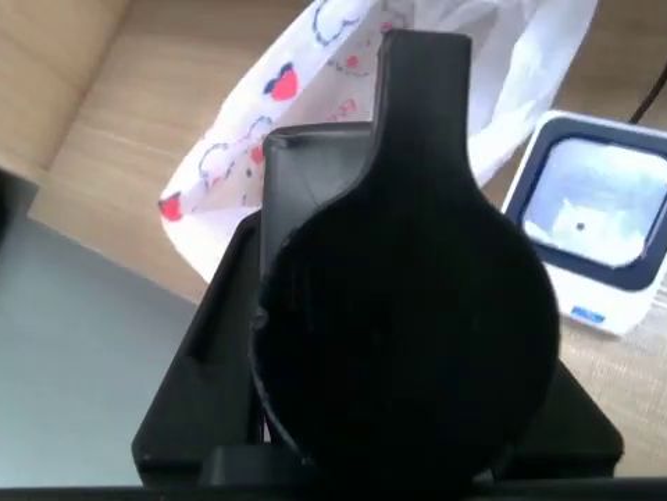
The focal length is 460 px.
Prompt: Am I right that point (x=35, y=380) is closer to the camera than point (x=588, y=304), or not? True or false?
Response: false

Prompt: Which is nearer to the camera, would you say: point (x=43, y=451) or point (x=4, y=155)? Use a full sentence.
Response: Looking at point (x=43, y=451) and point (x=4, y=155), what sits nearer the lens is point (x=4, y=155).

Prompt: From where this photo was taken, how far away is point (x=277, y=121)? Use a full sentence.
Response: The distance from the camera to point (x=277, y=121) is 37.9 cm.

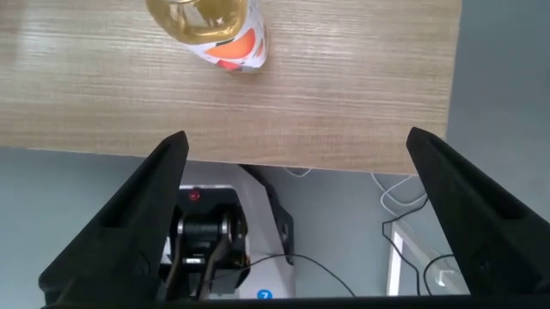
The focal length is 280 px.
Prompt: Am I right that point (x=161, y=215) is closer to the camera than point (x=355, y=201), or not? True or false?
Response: true

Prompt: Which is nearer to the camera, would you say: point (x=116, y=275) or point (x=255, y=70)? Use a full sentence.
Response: Looking at point (x=116, y=275) and point (x=255, y=70), what sits nearer the lens is point (x=116, y=275).

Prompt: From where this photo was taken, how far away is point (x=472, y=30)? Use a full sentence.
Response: The distance from the camera to point (x=472, y=30) is 93.7 cm.

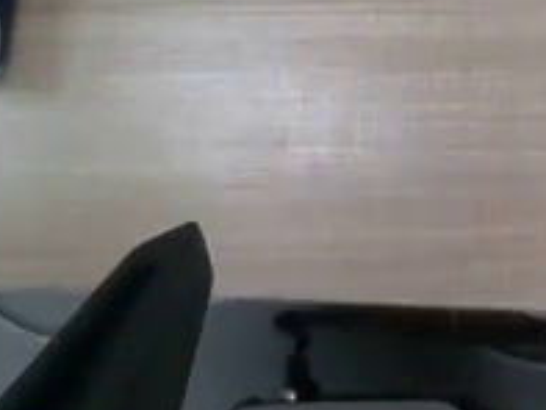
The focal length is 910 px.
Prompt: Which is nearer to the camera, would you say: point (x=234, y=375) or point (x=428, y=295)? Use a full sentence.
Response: Looking at point (x=234, y=375) and point (x=428, y=295), what sits nearer the lens is point (x=428, y=295).

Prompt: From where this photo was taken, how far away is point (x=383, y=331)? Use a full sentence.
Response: The distance from the camera to point (x=383, y=331) is 115.2 cm.

